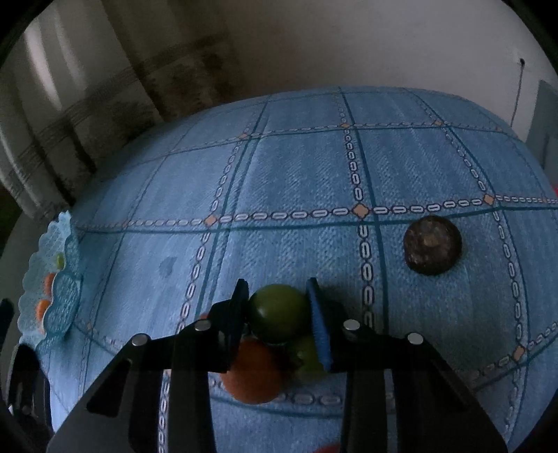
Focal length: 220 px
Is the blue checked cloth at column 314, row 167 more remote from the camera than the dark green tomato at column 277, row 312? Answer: yes
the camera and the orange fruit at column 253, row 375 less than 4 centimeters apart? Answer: no
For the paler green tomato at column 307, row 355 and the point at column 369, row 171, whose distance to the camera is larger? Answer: the point at column 369, row 171
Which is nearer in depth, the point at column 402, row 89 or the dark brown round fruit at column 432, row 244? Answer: the dark brown round fruit at column 432, row 244
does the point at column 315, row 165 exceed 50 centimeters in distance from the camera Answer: no
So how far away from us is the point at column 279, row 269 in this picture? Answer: 14.5 centimeters
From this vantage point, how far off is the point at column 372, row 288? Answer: 12.1 centimeters
